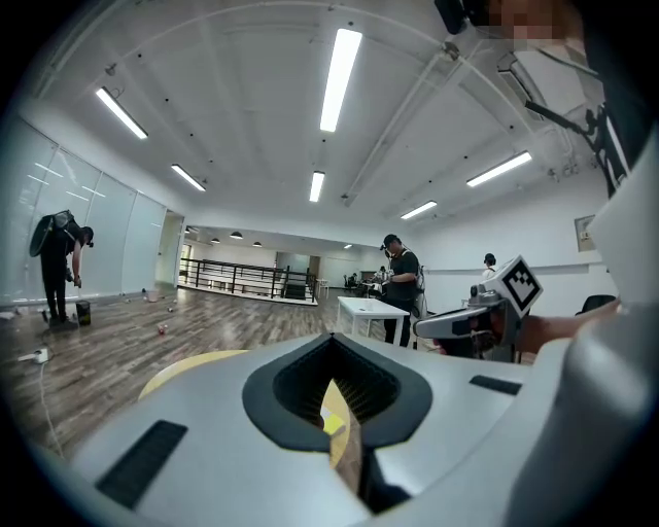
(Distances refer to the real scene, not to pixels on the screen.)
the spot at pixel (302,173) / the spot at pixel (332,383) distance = 435.4 cm
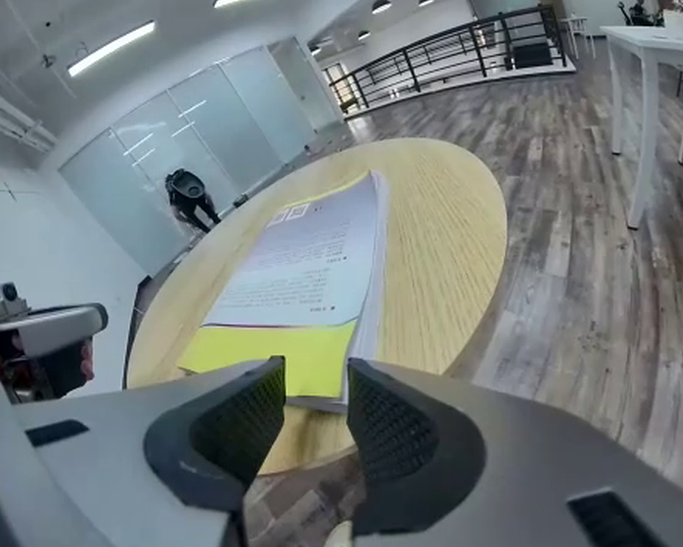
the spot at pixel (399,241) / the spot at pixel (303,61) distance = 598.2 cm
